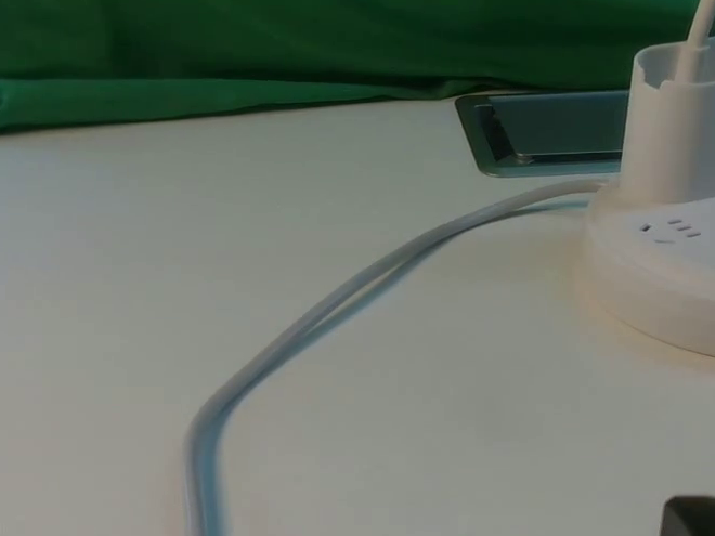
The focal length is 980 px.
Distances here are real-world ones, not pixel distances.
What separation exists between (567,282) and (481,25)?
0.743ft

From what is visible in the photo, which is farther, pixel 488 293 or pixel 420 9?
pixel 420 9

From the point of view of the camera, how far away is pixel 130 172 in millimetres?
545

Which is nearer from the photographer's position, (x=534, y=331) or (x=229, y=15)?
(x=534, y=331)

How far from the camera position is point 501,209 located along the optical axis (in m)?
0.492

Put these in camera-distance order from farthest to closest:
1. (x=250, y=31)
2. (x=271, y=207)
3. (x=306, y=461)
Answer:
(x=250, y=31) > (x=271, y=207) > (x=306, y=461)

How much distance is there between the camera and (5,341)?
0.405 metres

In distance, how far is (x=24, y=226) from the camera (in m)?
0.492

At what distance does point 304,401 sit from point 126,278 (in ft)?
0.410

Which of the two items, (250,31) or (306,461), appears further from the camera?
(250,31)

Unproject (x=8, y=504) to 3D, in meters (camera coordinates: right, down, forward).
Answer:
(-0.116, 0.079, 0.323)

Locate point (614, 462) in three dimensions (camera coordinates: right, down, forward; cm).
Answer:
(8.9, 6.7, 33.4)

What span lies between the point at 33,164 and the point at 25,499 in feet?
0.919

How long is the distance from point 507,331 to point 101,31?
1.116ft

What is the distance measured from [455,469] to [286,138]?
29.9 cm

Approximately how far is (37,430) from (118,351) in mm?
53

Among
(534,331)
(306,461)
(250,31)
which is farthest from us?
(250,31)

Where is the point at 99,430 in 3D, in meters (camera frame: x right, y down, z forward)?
(-0.094, 0.059, 0.354)

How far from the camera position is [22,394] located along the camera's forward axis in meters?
0.374

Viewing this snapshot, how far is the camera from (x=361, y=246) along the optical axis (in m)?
0.471

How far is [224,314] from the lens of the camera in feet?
1.378

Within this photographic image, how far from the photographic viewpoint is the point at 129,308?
0.426 meters

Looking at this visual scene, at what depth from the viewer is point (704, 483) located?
0.325m
